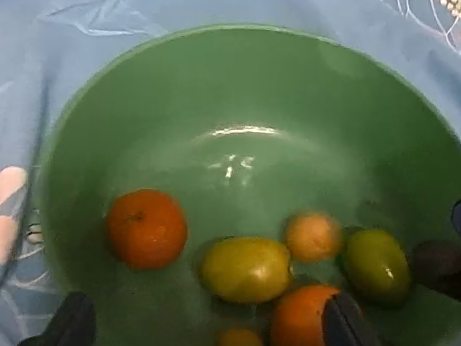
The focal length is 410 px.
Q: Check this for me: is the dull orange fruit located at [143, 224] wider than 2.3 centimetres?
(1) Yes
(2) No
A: 1
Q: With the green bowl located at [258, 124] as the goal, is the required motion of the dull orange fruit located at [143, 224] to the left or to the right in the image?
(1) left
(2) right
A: 2
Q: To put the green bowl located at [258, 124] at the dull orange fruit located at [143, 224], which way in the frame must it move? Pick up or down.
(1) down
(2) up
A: 1
